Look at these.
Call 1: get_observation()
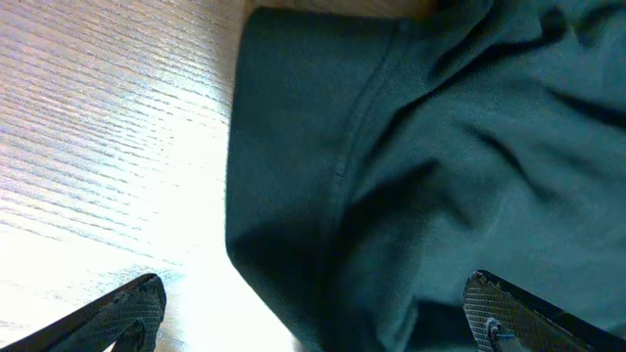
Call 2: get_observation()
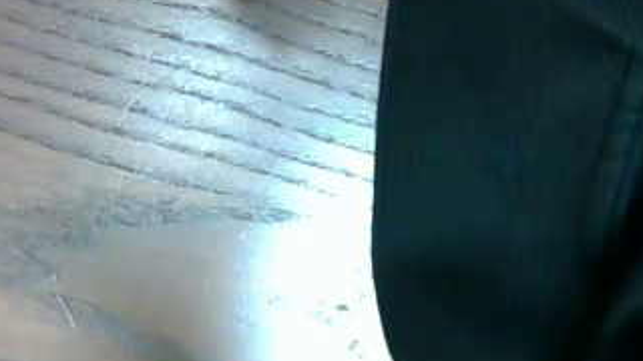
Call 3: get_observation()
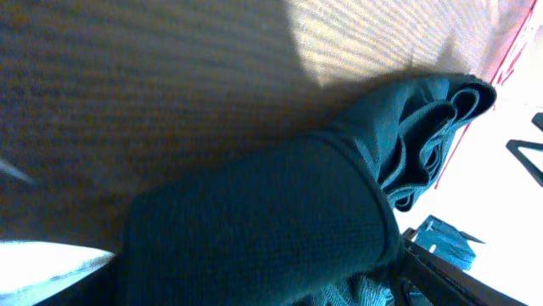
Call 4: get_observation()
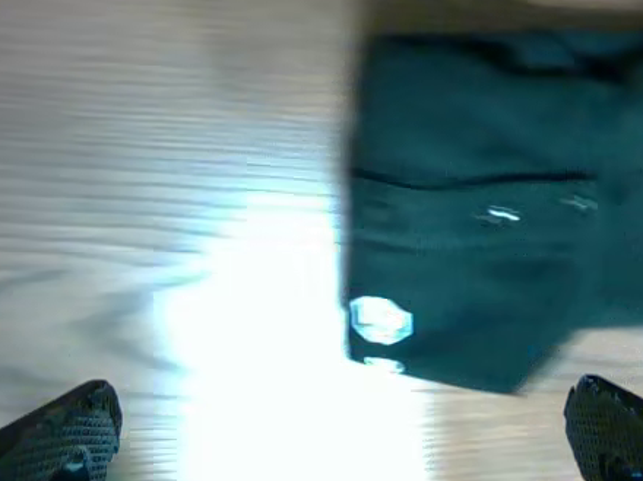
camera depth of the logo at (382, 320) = 0.217 meters
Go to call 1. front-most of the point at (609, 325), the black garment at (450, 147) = The black garment at (450, 147)
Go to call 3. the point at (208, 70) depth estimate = 0.082 meters
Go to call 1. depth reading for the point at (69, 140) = 0.160 meters
